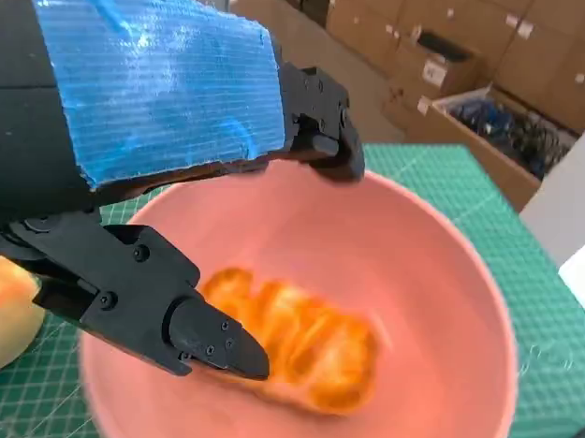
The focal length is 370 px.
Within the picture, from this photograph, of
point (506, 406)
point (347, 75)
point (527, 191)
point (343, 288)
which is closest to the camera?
point (506, 406)

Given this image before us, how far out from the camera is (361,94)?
2.046 m

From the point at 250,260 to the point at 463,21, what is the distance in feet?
6.160

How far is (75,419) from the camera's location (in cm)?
20.4

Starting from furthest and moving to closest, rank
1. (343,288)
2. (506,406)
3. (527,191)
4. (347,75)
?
1. (347,75)
2. (527,191)
3. (343,288)
4. (506,406)

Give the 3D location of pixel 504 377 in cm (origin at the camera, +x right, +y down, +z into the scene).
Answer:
(9.4, 7.0, 16.2)

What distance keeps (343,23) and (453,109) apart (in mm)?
1224

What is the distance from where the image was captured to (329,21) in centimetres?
248.9

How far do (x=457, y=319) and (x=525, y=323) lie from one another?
0.404ft

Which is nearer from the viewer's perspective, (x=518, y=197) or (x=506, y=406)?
(x=506, y=406)

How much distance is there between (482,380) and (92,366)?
0.562 ft

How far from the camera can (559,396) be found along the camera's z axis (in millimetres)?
245

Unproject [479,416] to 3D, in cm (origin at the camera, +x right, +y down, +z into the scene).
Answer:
(8.3, 8.8, 16.2)

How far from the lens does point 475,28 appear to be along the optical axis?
1.636 meters

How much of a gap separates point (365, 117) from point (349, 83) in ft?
1.172

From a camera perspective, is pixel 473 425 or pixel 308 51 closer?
pixel 473 425

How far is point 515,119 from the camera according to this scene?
1508 mm

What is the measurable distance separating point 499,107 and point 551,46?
267 millimetres

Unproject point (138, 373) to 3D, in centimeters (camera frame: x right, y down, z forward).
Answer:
(-7.2, 7.2, 16.8)

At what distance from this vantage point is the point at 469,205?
1.252 ft

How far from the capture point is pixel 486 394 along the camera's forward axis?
166 mm

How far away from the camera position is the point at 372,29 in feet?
7.101

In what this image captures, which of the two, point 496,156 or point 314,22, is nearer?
point 496,156
